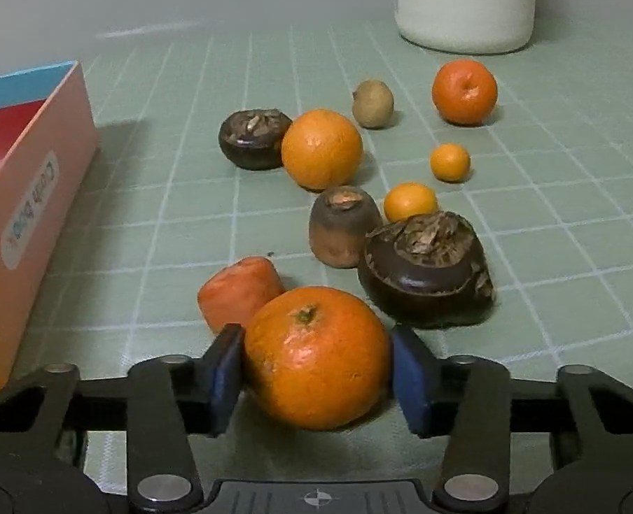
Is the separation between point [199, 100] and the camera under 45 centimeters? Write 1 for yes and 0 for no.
1
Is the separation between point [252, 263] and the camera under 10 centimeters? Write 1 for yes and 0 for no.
0
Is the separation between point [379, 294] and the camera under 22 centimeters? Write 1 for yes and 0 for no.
1
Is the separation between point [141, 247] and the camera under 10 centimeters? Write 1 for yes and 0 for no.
0
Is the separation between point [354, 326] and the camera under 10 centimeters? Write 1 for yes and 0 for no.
0
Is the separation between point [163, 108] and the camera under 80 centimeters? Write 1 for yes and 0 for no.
1
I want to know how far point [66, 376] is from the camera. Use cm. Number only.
9.2
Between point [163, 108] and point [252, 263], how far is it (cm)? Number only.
20.9
